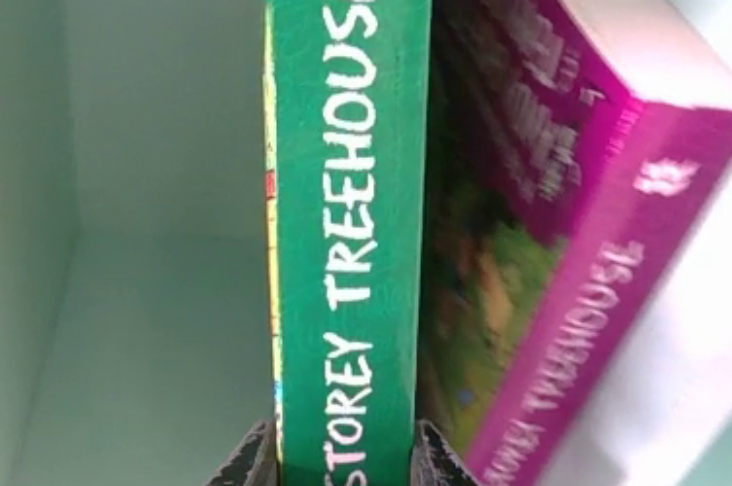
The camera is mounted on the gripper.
the purple-and-green book at (573, 232) side relative to gripper (left/right): right
tool tip to the green book at (351, 212) (mm): 58
the purple-and-green book at (573, 232) range from camera (mm): 132
